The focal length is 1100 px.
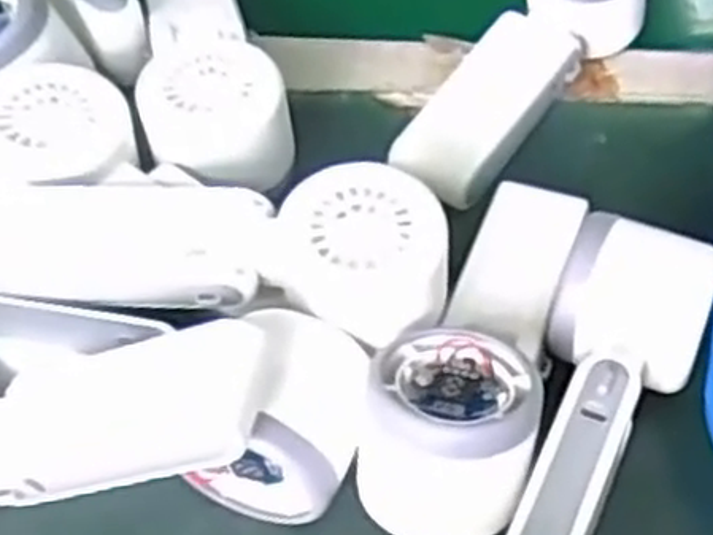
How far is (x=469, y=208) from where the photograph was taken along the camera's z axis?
47.7 cm

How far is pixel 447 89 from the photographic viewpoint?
50.0 centimetres

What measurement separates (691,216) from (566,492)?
0.695ft

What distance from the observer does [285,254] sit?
0.39 m

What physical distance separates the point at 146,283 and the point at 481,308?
11.9cm

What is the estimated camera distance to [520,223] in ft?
1.46

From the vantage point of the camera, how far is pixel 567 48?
50.4 cm

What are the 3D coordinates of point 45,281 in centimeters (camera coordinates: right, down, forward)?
(-10.6, 0.5, 41.2)

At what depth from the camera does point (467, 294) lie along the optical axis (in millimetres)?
418

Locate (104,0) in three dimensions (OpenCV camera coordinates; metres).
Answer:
(-0.108, -0.117, 0.514)

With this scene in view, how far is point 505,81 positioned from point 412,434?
0.21 m

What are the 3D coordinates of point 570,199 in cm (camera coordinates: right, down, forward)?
(9.0, -2.9, 45.5)

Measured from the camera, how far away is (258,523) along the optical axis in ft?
1.28

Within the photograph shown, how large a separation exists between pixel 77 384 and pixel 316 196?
3.96 inches

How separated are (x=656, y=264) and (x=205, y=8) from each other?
0.817 ft

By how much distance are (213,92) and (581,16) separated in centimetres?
18.3

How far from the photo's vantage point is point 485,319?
0.41 m

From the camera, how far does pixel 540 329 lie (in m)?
0.41
